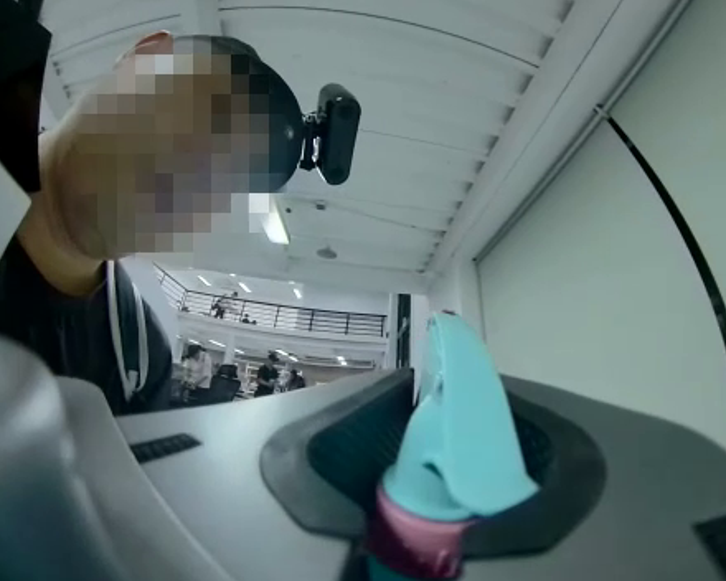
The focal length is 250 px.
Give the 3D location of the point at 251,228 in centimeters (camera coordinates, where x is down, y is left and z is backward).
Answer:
(-72.9, 141.7, -308.5)

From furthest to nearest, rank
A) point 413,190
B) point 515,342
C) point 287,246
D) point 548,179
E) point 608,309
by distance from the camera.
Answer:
point 287,246 > point 413,190 > point 515,342 > point 548,179 > point 608,309

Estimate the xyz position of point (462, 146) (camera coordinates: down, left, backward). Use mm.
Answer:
(-1046, -681, -1498)

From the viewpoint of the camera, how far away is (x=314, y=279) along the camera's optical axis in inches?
142.48

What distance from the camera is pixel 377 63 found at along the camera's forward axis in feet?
3.565

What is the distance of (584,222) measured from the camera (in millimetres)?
931

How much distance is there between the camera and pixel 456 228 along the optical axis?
222.3cm

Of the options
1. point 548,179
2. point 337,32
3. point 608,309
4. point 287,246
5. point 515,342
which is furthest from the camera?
point 287,246

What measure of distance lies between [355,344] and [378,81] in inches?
258.39

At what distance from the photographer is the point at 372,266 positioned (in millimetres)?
3526

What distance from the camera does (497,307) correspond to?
1.914 metres

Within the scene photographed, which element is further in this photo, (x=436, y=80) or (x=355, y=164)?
(x=355, y=164)

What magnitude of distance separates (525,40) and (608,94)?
551 millimetres

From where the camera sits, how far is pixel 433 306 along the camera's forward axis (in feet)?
10.764

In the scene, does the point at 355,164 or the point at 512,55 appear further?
the point at 355,164

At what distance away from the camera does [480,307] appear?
222.8 cm

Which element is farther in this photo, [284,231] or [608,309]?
[284,231]

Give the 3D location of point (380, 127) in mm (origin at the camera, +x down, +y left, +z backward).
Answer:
(-1107, -68, -1500)

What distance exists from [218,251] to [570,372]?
4.145 meters

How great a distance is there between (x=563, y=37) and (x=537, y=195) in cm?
102.5

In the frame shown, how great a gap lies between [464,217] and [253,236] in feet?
8.726

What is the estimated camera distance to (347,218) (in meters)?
2.563

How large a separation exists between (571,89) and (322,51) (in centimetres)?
140.4
